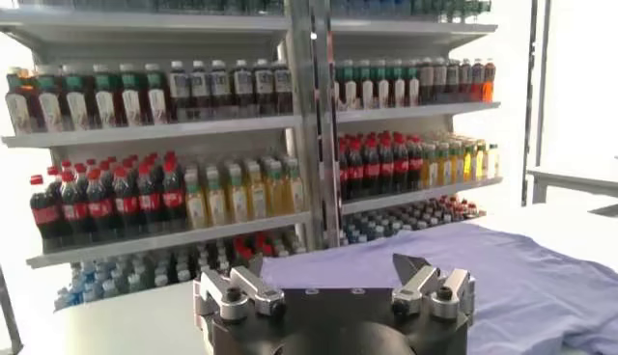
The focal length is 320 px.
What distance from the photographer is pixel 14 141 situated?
637 mm

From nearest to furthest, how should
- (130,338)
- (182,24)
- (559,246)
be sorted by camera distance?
(130,338) → (559,246) → (182,24)

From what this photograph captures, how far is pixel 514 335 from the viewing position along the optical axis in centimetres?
36.5

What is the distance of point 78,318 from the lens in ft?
1.451

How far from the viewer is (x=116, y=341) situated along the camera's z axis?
0.397m

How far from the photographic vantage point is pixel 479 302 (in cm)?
42.6

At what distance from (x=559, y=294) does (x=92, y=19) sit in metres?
0.953

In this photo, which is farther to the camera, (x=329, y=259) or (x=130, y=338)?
(x=329, y=259)

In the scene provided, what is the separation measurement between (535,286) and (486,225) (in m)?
0.230

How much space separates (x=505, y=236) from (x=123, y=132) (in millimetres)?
810

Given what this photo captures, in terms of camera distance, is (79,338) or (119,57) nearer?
(79,338)

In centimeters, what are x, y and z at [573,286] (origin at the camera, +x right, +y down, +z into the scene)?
(37.3, 15.0, 44.9)

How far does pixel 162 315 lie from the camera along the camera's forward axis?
44.0 centimetres

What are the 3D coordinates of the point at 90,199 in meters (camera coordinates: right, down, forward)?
(-0.496, 0.041, 0.703)

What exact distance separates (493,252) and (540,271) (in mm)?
76

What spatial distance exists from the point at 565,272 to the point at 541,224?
20.6 cm

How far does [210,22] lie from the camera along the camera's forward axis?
2.351ft

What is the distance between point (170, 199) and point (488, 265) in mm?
675

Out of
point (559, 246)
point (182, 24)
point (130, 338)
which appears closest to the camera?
point (130, 338)

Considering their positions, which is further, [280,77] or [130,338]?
[280,77]

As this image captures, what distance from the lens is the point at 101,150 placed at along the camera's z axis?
35.63 inches

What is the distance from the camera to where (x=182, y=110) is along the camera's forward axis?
735 mm

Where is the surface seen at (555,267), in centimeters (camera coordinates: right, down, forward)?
(38.5, 13.7, 49.6)
